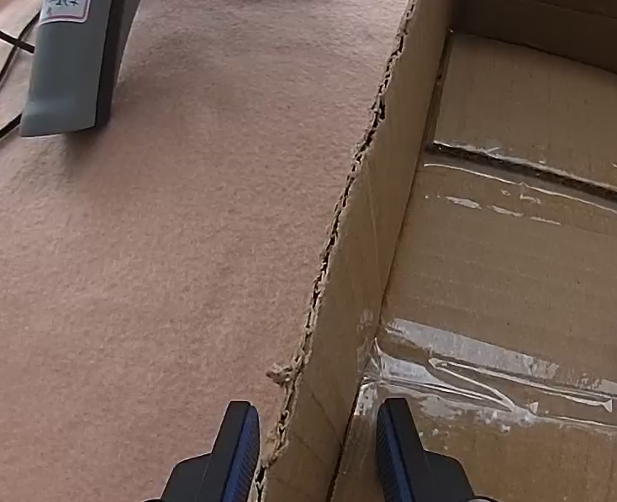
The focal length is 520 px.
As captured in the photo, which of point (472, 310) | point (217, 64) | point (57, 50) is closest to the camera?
point (472, 310)

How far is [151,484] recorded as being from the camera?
0.418 feet

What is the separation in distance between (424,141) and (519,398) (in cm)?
9.3

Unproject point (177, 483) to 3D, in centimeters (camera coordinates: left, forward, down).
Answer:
(2.4, 8.4, 4.1)

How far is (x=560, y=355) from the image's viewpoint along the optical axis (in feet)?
0.44

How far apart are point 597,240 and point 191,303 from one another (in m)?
0.13

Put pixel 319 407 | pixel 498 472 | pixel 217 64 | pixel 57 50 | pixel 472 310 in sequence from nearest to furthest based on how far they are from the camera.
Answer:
pixel 319 407 < pixel 498 472 < pixel 472 310 < pixel 57 50 < pixel 217 64

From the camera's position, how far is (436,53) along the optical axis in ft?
0.59

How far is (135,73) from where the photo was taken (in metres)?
0.22

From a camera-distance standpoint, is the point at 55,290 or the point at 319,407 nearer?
the point at 319,407

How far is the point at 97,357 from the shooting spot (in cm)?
14.8

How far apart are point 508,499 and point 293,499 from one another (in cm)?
6.4

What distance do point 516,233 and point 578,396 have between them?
5.5 centimetres

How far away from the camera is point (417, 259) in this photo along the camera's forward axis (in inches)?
6.06

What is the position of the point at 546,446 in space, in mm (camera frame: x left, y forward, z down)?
(-63, 119, 51)

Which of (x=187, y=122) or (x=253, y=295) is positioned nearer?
(x=253, y=295)

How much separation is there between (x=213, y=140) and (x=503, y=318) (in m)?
0.12

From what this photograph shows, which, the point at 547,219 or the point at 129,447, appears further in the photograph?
the point at 547,219

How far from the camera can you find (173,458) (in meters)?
0.13

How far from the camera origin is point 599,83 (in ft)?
0.63

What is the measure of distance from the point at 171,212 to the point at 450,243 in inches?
3.68

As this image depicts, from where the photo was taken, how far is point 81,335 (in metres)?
0.15

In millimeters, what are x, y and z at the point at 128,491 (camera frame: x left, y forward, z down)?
(50, 126, 66)
